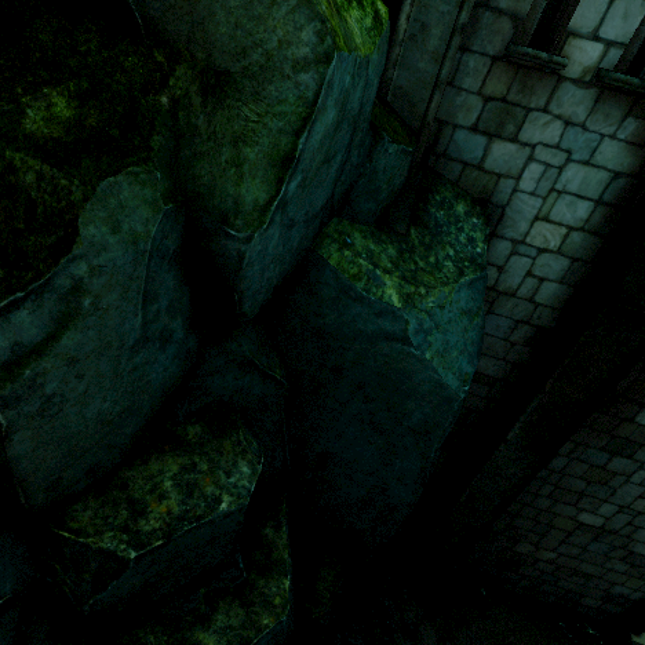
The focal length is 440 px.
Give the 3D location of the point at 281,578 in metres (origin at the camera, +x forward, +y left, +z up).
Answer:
(3.85, 0.38, -2.36)

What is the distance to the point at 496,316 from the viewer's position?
608cm

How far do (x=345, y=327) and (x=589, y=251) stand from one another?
328cm

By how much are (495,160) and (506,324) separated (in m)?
2.15

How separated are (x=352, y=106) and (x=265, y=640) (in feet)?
14.1

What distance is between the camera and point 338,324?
440 centimetres

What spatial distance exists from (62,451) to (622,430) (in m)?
7.32

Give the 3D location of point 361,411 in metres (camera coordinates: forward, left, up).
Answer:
(4.87, -0.43, -1.01)

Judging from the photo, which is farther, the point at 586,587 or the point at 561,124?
the point at 586,587

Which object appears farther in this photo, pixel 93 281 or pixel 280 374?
pixel 280 374

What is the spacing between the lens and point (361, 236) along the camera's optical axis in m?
4.50

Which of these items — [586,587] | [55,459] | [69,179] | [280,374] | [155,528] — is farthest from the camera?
[586,587]

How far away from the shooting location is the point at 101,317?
2.35 m

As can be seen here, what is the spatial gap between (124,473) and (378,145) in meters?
3.51

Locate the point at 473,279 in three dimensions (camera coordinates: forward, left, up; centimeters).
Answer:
(486, -162, 44)

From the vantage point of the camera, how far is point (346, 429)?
195 inches

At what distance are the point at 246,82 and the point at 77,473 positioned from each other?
258 cm

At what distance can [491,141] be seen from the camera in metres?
5.11

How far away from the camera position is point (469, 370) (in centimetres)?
479

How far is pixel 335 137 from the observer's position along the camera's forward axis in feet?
10.8

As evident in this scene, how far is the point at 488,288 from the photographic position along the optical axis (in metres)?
5.92

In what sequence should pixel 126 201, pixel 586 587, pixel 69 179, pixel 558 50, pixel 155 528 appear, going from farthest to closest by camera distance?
pixel 586 587, pixel 558 50, pixel 155 528, pixel 126 201, pixel 69 179

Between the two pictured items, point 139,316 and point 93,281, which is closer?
point 93,281
